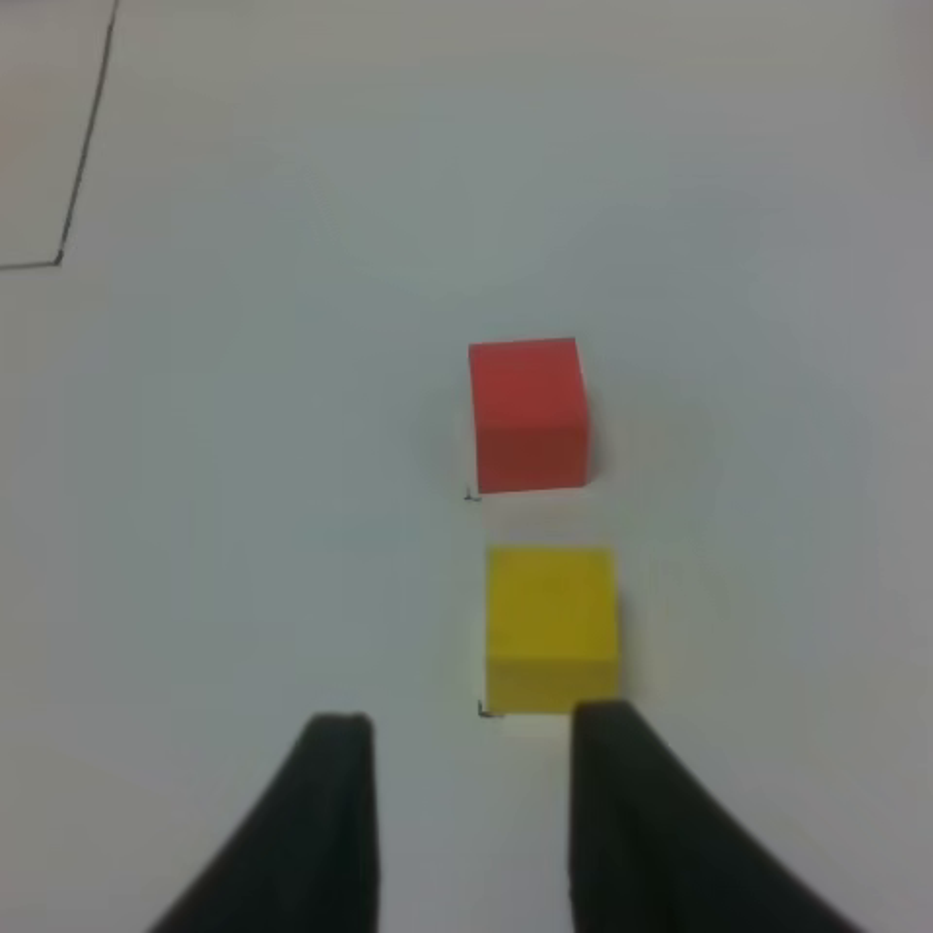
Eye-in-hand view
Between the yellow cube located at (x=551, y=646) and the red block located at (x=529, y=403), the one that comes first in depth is the yellow cube.
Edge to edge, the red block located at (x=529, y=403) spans 3.9 cm.
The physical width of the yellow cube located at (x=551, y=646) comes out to 3.9 cm.
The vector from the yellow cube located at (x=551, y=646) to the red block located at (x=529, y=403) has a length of 9.7 cm.
